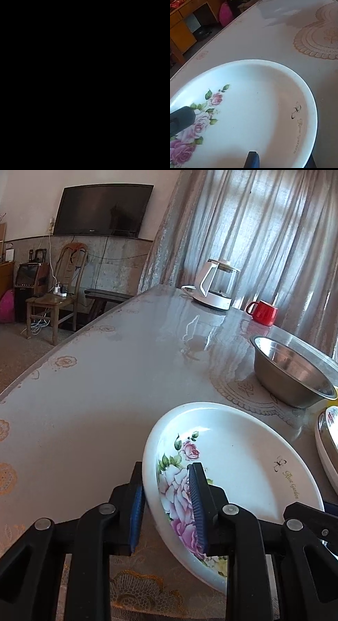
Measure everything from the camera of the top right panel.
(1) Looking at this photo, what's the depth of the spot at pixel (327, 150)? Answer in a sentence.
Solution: In this image, the depth of the spot at pixel (327, 150) is roughly 12 cm.
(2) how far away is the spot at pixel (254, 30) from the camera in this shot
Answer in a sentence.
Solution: The scene depth at the spot at pixel (254, 30) is 33 cm.
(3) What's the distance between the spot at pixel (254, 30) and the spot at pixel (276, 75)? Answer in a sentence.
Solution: The direct distance between the spot at pixel (254, 30) and the spot at pixel (276, 75) works out to 19 cm.
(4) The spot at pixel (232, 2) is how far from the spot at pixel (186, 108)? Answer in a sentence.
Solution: A string stretched from the spot at pixel (186, 108) to the spot at pixel (232, 2) would measure 267 cm.
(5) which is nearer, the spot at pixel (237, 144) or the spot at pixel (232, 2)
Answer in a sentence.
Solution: Looking at the spot at pixel (237, 144) and the spot at pixel (232, 2), what sits nearer the lens is the spot at pixel (237, 144).
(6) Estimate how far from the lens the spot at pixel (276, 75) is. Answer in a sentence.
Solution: The range from the camera to the spot at pixel (276, 75) is 16 cm.
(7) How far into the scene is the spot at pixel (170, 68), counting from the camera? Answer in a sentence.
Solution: The spot at pixel (170, 68) appears at a camera distance of 258 cm.
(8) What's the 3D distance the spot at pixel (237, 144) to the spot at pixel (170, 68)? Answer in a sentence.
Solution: The Euclidean distance from the spot at pixel (237, 144) to the spot at pixel (170, 68) measures 277 cm.
